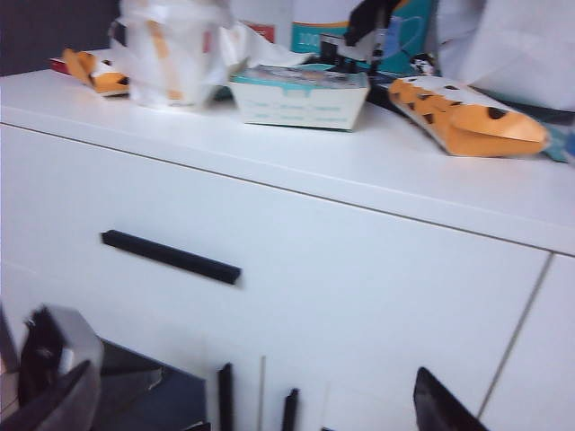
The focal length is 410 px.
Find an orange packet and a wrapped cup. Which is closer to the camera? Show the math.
Orange packet: at (467, 118), depth ≈ 32.3 cm
Wrapped cup: at (172, 54), depth ≈ 38.7 cm
Compare the depths: 32.3 < 38.7
Closer to the camera: orange packet
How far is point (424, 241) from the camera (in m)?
0.289
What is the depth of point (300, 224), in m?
0.323
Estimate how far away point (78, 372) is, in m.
0.086
